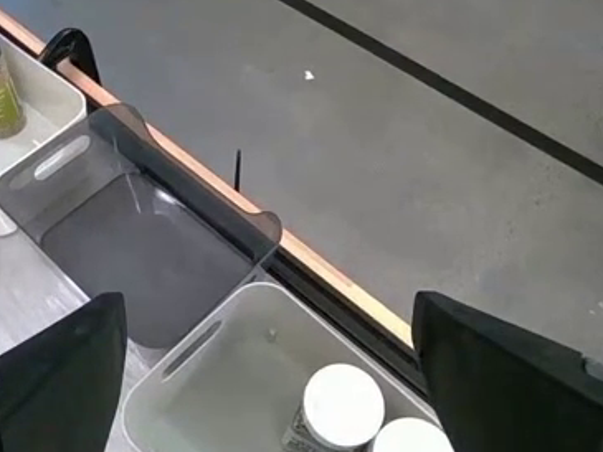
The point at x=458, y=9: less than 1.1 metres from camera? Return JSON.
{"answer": false}
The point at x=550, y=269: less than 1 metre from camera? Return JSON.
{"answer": false}
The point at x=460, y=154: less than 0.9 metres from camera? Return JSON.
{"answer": false}
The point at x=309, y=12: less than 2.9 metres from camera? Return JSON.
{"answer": true}
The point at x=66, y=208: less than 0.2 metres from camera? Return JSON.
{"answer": false}
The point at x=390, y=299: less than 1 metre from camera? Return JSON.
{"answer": false}
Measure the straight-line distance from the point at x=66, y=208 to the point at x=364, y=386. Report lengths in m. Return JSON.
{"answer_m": 0.3}
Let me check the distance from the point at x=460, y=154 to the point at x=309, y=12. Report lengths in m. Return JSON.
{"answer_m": 0.8}
